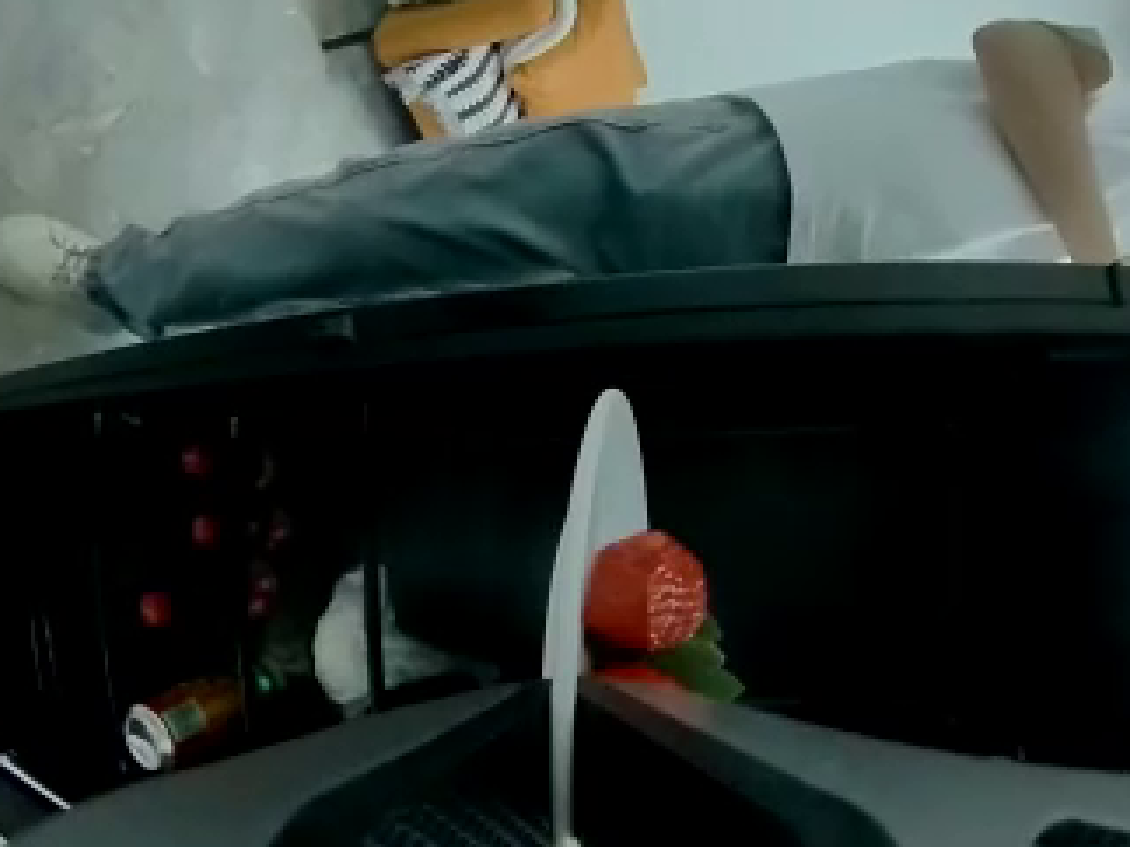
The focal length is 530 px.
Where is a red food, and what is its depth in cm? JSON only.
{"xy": [645, 582], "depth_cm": 12.1}
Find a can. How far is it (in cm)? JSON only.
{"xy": [162, 726], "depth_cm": 32.5}
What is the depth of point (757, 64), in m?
1.418
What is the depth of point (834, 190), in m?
0.357
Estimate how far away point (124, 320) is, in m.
0.505
